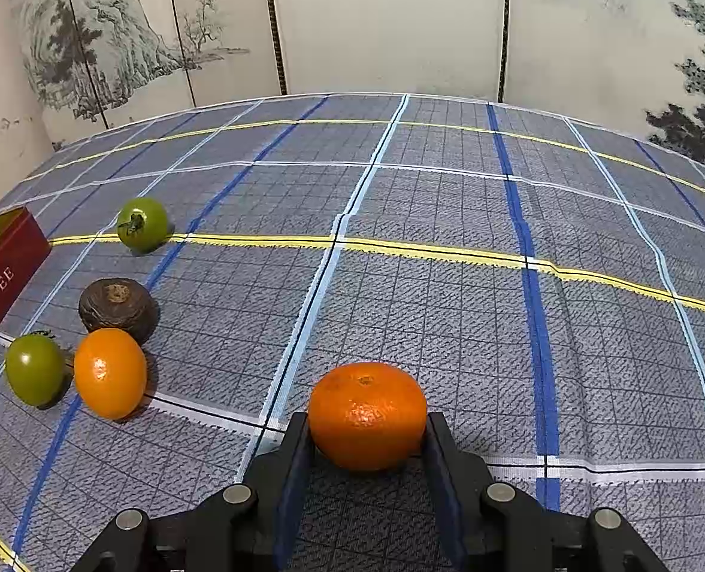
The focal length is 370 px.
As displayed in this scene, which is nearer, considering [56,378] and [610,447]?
[610,447]

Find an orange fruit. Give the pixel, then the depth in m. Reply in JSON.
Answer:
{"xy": [109, 373], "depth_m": 0.121}

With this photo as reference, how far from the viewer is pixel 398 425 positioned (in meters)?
0.098

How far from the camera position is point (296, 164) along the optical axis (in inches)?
11.46

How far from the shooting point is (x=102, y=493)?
0.352 feet

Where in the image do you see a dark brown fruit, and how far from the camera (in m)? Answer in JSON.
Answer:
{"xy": [117, 301], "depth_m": 0.154}

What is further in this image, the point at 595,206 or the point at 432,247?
the point at 595,206

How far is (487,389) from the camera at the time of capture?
0.434ft

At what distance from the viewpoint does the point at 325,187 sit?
10.08 inches

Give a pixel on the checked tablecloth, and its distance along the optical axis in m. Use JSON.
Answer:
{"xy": [489, 294], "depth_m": 0.169}

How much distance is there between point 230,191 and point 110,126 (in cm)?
143.8

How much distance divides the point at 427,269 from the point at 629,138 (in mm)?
424

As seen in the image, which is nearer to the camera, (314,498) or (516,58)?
(314,498)

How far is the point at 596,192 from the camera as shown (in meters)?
0.244

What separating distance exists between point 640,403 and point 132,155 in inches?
21.70

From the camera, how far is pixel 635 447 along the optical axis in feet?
0.337

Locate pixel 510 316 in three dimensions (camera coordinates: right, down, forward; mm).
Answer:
(72, 13, 158)

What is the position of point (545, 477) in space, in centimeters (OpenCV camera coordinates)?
(6.8, 6.5, 10.3)

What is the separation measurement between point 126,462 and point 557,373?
185mm

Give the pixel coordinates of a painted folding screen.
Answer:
(387, 7)

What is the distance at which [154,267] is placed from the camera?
21.0 centimetres
